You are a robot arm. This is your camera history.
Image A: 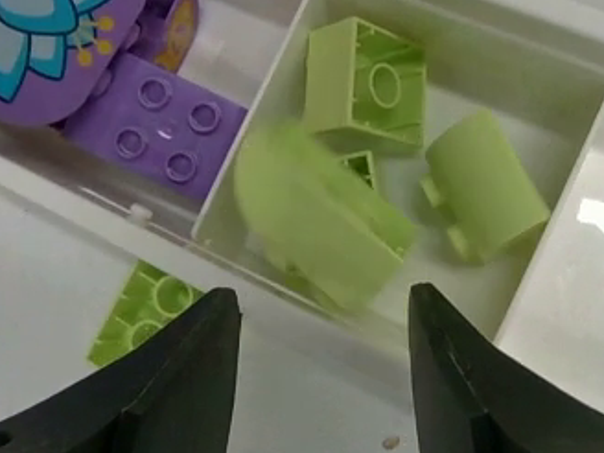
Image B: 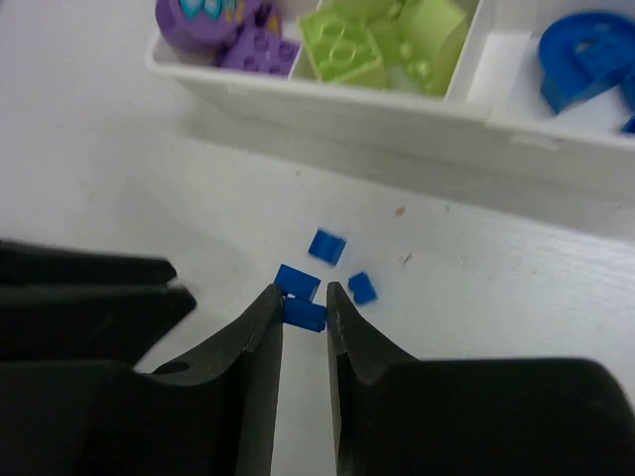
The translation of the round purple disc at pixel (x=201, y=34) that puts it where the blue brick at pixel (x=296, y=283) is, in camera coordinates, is 5.7 cm to the right, 13.1 cm down and 6.8 cm back.
